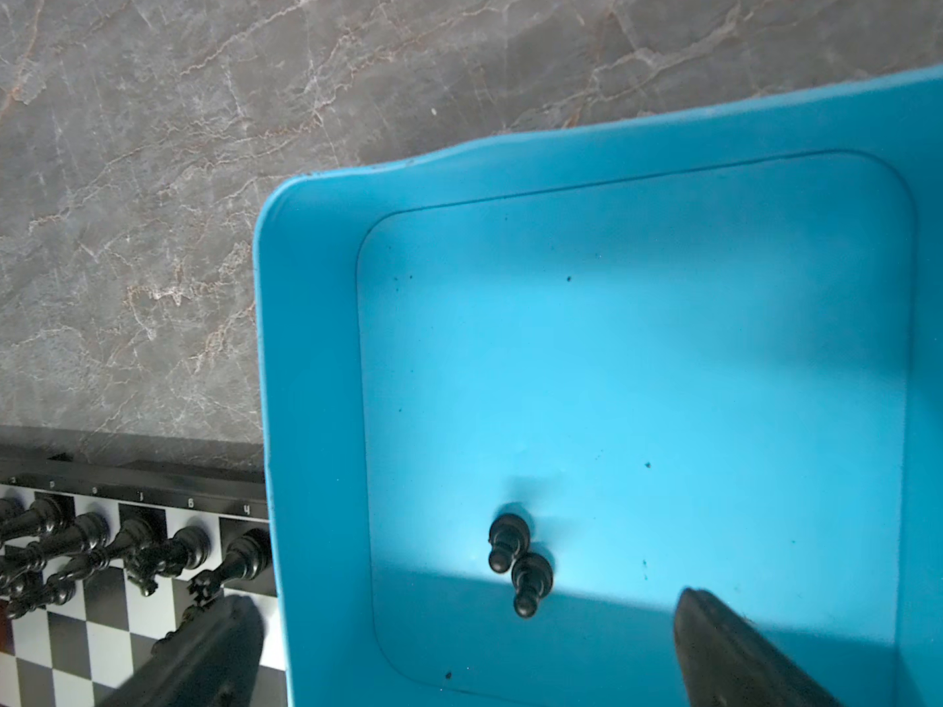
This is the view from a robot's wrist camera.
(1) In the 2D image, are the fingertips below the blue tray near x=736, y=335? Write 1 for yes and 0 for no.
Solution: 1.
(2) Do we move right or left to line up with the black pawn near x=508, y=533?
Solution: Right, as far as I can tell.
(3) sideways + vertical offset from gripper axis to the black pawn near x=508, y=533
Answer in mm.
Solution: Move 17 millimetres right and 40 millimetres down.
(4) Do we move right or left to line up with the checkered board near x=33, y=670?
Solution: Left, as far as I can tell.
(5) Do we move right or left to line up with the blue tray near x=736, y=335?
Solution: Right, as far as I can tell.
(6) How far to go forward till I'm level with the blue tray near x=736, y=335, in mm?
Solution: 69 millimetres ahead.
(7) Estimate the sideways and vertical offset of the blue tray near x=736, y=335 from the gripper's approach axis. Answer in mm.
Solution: It's 90 millimetres right and 30 millimetres up.
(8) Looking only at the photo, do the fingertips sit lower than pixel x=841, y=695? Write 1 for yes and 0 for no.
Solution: 0.
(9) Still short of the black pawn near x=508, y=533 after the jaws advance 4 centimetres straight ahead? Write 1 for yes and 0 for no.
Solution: 1
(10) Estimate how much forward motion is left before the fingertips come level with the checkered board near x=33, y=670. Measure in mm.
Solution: 91 millimetres or so.
